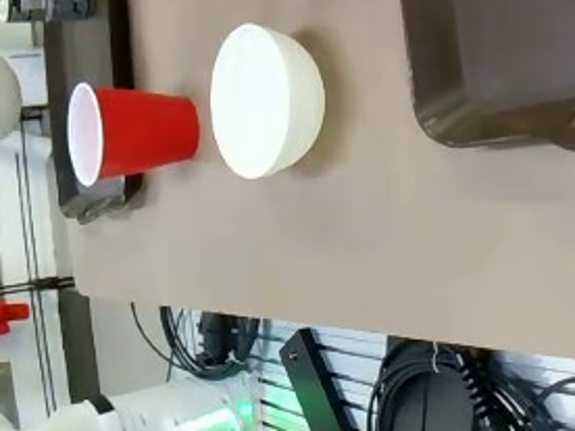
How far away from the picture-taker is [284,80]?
0.505 metres

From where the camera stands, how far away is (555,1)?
0.367m

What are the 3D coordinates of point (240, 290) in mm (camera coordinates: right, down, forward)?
(-43, 68, 691)

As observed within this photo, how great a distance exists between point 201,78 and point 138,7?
0.571ft

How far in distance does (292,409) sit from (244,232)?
1.062ft

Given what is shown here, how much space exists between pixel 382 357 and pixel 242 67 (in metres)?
0.339

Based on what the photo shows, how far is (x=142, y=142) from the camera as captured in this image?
0.698 metres

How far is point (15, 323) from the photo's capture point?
413.4 centimetres

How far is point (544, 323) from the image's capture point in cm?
39.9

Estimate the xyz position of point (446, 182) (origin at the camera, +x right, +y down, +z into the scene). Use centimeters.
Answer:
(9.7, -2.2, 45.7)

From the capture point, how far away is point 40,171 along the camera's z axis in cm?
426.2

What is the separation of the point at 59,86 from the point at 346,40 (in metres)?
0.667

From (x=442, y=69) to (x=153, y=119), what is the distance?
1.131ft

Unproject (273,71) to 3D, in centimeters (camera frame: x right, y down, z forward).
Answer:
(-0.9, -9.9, 51.6)

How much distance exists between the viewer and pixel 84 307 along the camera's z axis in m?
4.308

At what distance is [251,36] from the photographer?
535mm

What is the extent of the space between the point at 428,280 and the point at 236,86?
0.680ft

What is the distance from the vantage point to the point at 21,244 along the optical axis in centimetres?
419.3
